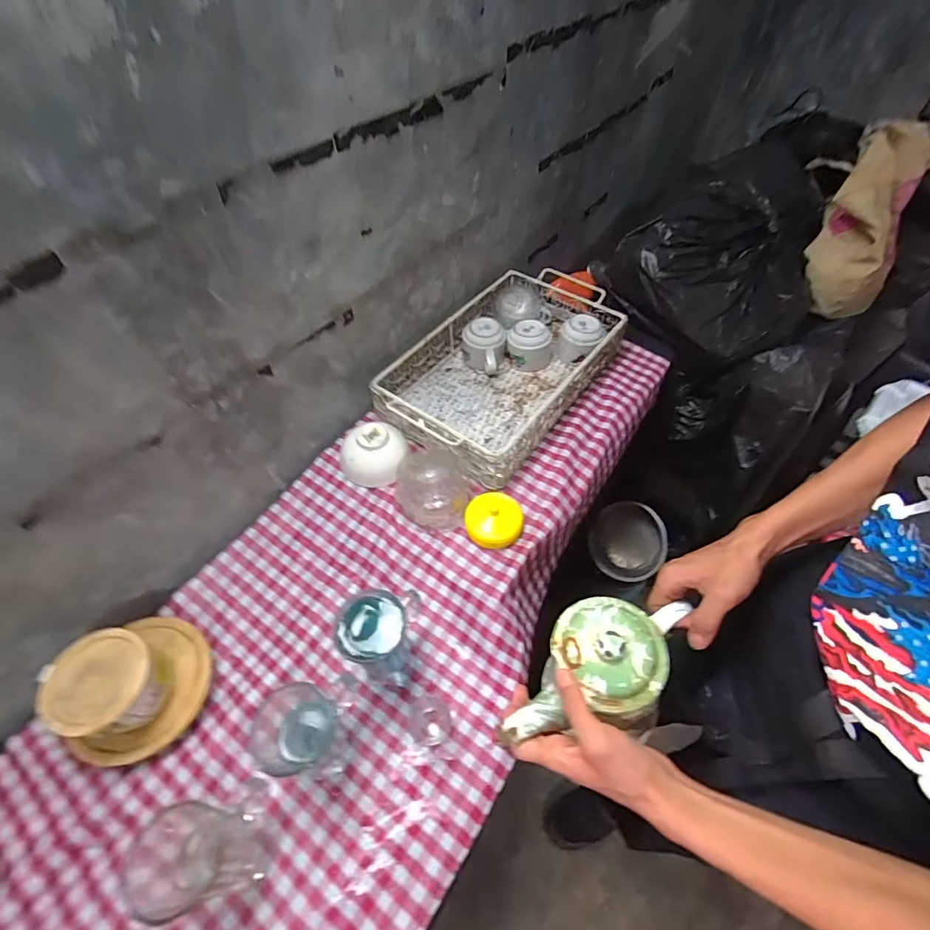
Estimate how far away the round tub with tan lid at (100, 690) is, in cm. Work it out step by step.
Edge pixels: (36, 696), (165, 696)
Real size: about 13.9 cm
Size in the image = 165 - 36 = 129 px
Focal length: about 460 px
Depth = focal length * real size / size in the image = 460 * 13.9 / 129 = 49.6 cm
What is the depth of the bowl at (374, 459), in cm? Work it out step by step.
Edge pixels: (339, 454), (408, 454)
Real size: about 10.6 cm
Size in the image = 408 - 339 = 69 px
Depth = focal length * real size / size in the image = 460 * 10.6 / 69 = 70.7 cm
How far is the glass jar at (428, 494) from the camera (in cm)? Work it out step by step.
Edge pixels: (433, 446), (434, 532)
Real size: about 12.5 cm
Size in the image = sqrt((434 - 433)^2 + (532 - 446)^2) = 86 px
Depth = focal length * real size / size in the image = 460 * 12.5 / 86 = 66.9 cm
